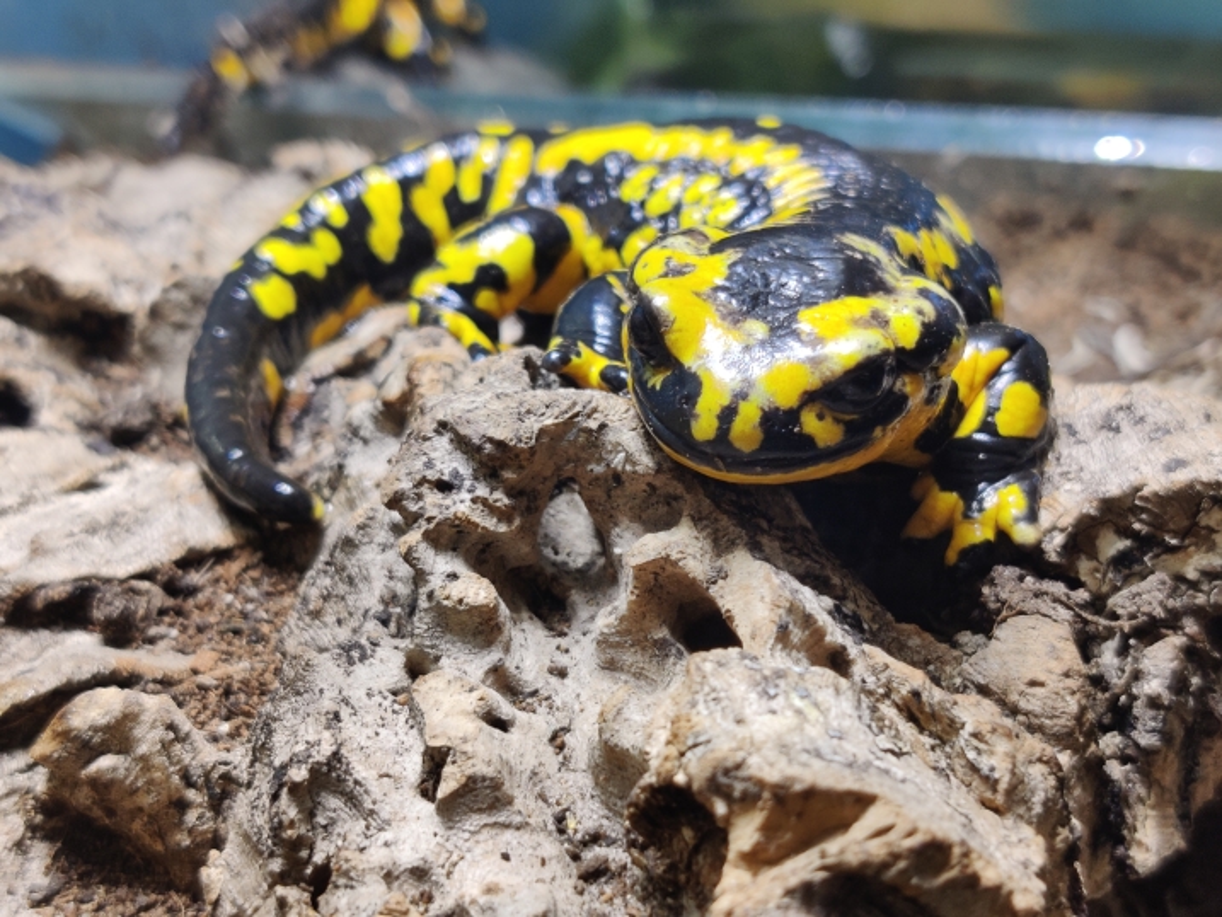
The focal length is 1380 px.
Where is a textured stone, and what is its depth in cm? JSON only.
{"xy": [137, 774], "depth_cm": 15.3}
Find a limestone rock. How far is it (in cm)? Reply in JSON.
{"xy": [573, 672], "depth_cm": 15.3}
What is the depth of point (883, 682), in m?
0.14
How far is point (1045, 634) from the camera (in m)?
0.16
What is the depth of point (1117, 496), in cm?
16.1
